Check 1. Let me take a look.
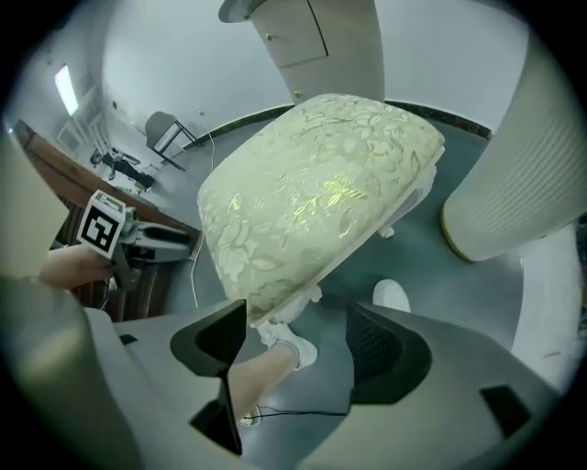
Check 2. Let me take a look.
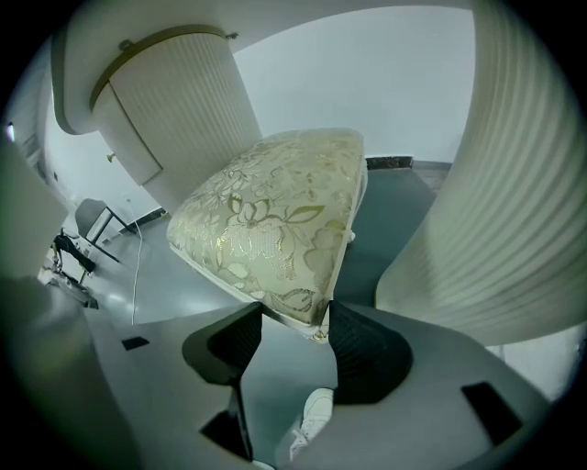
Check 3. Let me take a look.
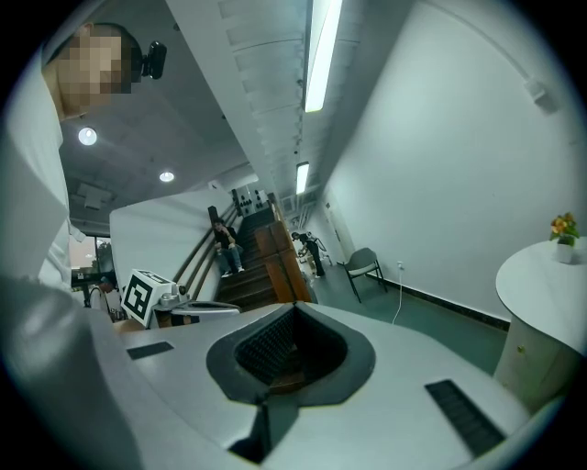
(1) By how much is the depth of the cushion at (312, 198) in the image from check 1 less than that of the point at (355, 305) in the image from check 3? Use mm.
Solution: 1644 mm
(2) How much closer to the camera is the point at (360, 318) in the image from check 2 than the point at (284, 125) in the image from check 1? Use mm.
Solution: 112 mm
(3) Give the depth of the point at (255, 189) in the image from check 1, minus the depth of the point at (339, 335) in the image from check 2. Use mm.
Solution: 69 mm
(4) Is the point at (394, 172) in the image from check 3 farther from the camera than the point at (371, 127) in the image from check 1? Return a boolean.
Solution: true
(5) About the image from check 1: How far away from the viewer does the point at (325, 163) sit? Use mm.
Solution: approximately 124 mm
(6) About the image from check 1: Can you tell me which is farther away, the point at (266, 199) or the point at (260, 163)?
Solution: the point at (260, 163)
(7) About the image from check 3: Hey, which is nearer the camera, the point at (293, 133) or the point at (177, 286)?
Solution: the point at (177, 286)
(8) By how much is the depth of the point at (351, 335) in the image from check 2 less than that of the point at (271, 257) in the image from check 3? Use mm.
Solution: 629 mm
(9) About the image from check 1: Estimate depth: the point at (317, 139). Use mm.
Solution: approximately 140 mm
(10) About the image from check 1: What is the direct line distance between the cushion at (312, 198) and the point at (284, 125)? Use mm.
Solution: approximately 150 mm
